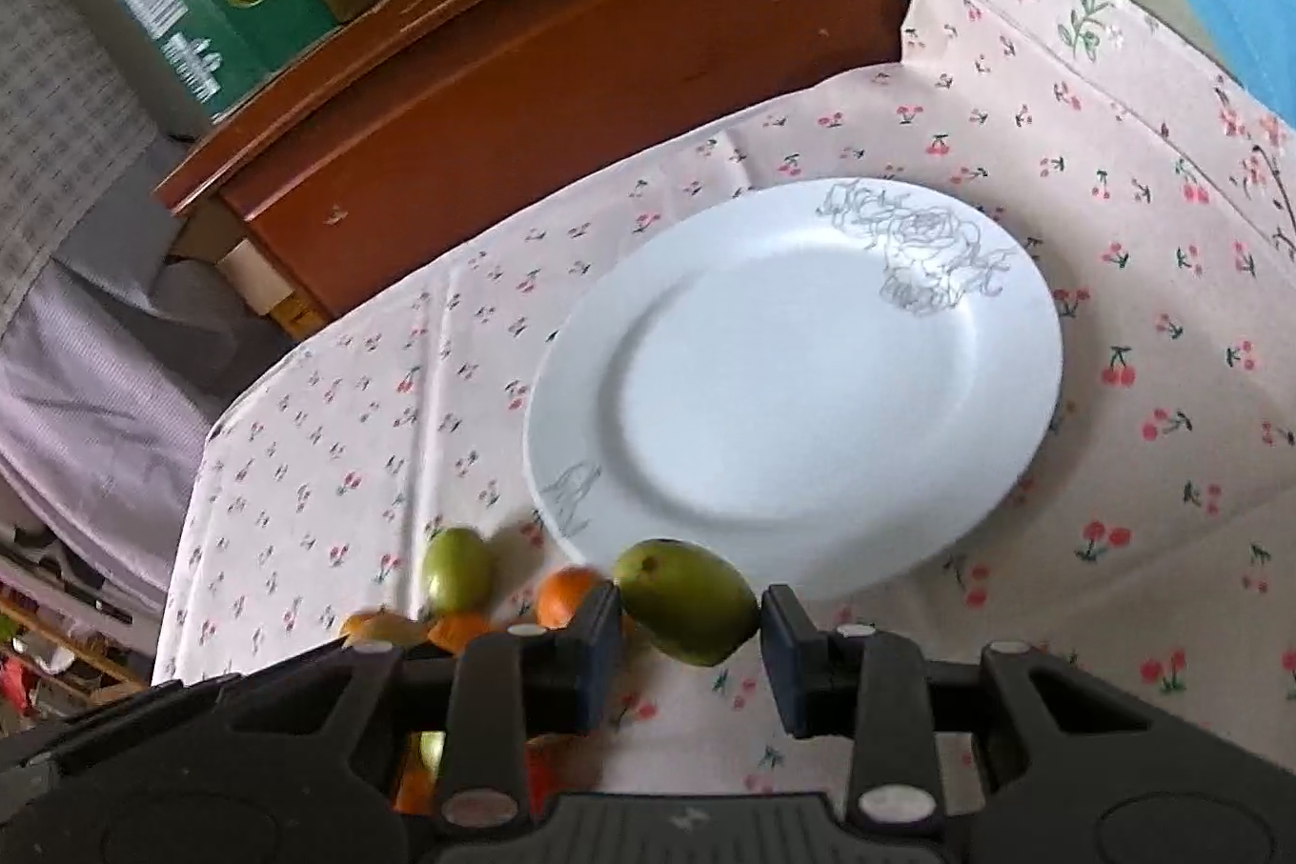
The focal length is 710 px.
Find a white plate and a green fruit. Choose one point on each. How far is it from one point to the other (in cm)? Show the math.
White plate: pixel (816, 379), depth: about 25.9 cm
Green fruit: pixel (694, 607), depth: about 13.9 cm
Difference in the image plane: about 7.1 cm
Depth difference = 25.9 - 13.9 = 12.0 cm
Straight-line distance = sqrt(difference in the image plane^2 + depth difference^2) = sqrt(7.1^2 + 12.0^2) = 13.9 cm
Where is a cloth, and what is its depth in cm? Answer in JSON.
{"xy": [1228, 525], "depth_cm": 16.2}
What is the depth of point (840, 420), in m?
0.242
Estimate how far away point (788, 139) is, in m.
0.358
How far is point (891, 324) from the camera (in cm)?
25.6
